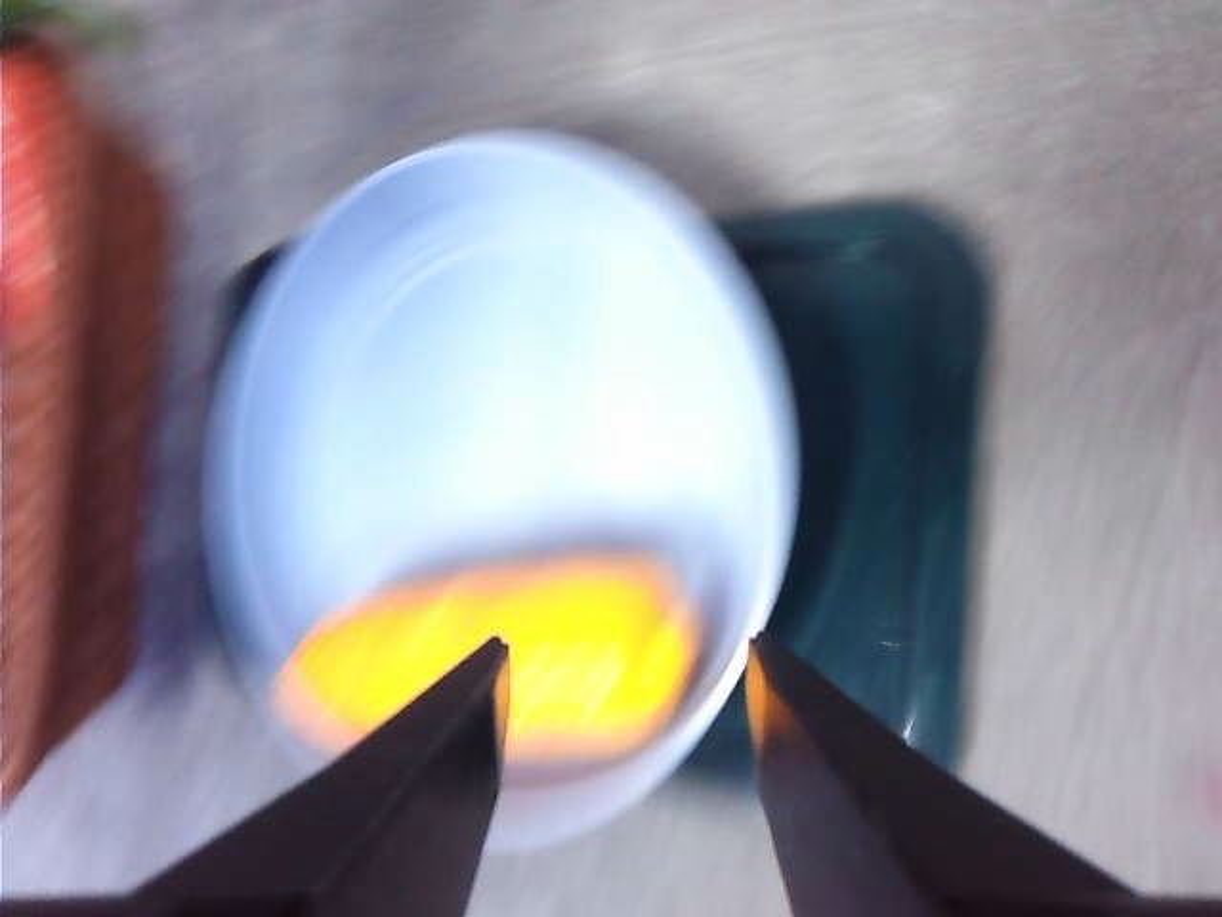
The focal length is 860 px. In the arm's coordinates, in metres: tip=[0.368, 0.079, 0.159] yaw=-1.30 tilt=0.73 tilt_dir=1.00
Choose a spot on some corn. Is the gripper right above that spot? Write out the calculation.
Corn: at (573, 646)
Going straight down, the gripper lands at: (857, 629)
Gap right in the image ~ -0.054 m
Gap up in the image ~ -0.005 m
Image right, in the arm's axes = (cos(yaw), sin(yaw)) = (cos(-1.30), sin(-1.30)) = (0.267, -0.964)
Image up, in the arm's axes = (-sin(yaw), cos(yaw)) = (0.964, 0.267)
Move = gap right * image right + gap up * image up = -0.054 * (0.267, -0.964) + (-0.005) * (0.964, 0.267) = (-0.019, 0.051) m
Goal = tip + move = (0.368, 0.079) + (-0.019, 0.051) = (0.349, 0.130) m
Length of the move = sqrt((-0.019)**2 + 0.051**2) = 0.054 m
Lined up (within 0.02 m)? 0.054 >= 0.02, so no
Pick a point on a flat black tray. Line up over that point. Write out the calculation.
Flat black tray: at (879, 480)
Going straight down, the gripper lands at: (857, 629)
Gap right in the image ~ 0.007 m
Gap up in the image ~ 0.037 m
Image right, in the arm's axes = (cos(yaw), sin(yaw)) = (cos(-1.30), sin(-1.30)) = (0.267, -0.964)
Image up, in the arm's axes = (-sin(yaw), cos(yaw)) = (0.964, 0.267)
Move = gap right * image right + gap up * image up = 0.007 * (0.267, -0.964) + 0.037 * (0.964, 0.267) = (0.038, 0.003) m
Goal = tip + move = (0.368, 0.079) + (0.038, 0.003) = (0.406, 0.082) m
Length of the move = sqrt(0.038**2 + 0.003**2) = 0.038 m
Lined up already (within 0.02 m)? 0.038 >= 0.02, so no
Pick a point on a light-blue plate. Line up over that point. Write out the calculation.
Light-blue plate: at (499, 344)
Going straight down, the gripper lands at: (857, 629)
Gap right in the image ~ -0.108 m
Gap up in the image ~ 0.086 m
Image right, in the arm's axes = (cos(yaw), sin(yaw)) = (cos(-1.30), sin(-1.30)) = (0.267, -0.964)
Image up, in the arm's axes = (-sin(yaw), cos(yaw)) = (0.964, 0.267)
Move = gap right * image right + gap up * image up = -0.108 * (0.267, -0.964) + 0.086 * (0.964, 0.267) = (0.054, 0.127) m
Goal = tip + move = (0.368, 0.079) + (0.054, 0.127) = (0.422, 0.206) m
Length of the move = sqrt(0.054**2 + 0.127**2) = 0.138 m
Lined up already (within 0.02 m)? 0.138 >= 0.02, so no
